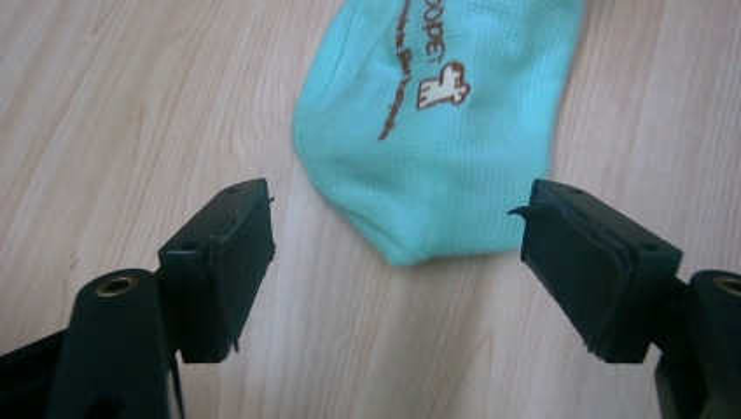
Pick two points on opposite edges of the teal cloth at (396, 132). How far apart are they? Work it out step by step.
True span ≈ 12.9 cm
Opposite edges: (294, 132), (551, 132)
Span in the image = 551 − 294 = 257 px
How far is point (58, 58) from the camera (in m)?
0.251
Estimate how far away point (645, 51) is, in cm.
18.7
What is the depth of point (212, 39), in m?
0.233
